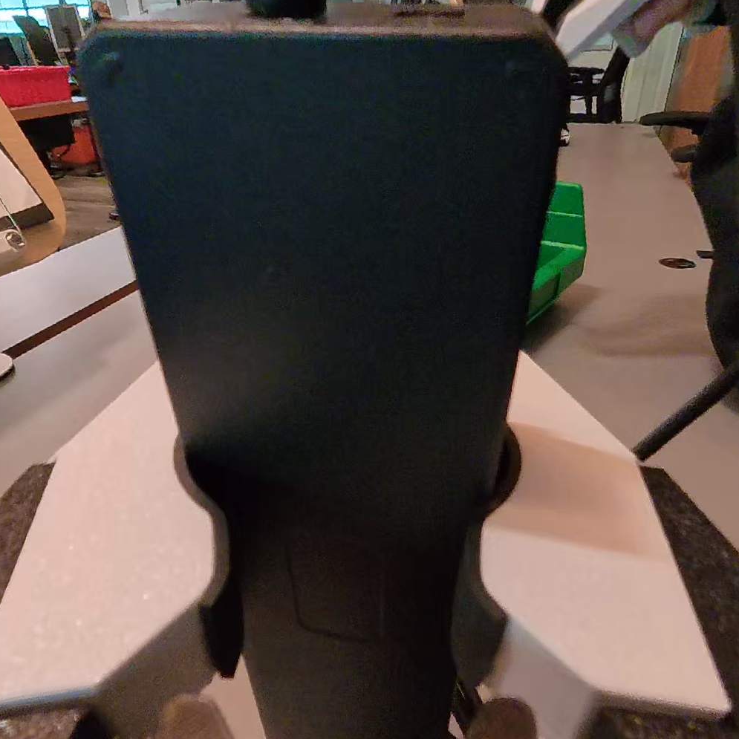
### How far into the scene is the black hub at pixel (326, 299), counting from the camera? Report lengths in centimeters. Leave out the unit.
6.9

### Depth estimate for pixel (211, 372), please. Report lengths in centimeters. Leave out the unit.
7.8

### What's the distance from my viewpoint to pixel (43, 567)? Report lengths in centimeters. Leave out the unit.
7.3

### Tell me how far into the scene pixel (368, 635) sits, measured from the camera. Report lengths in centimeters. Leave out the unit.
10.1

### please estimate depth for pixel (600, 145)
Report lengths in centimeters. Leave out the unit.
135.7

### How far away does pixel (120, 372) sit from the point where this was shot? Report lengths in centimeters. Leave out the unit.
44.6

### How far from the black hub at pixel (326, 299) is pixel (211, 372)? Report lengths in centimeters. Leave out the unit.
2.0

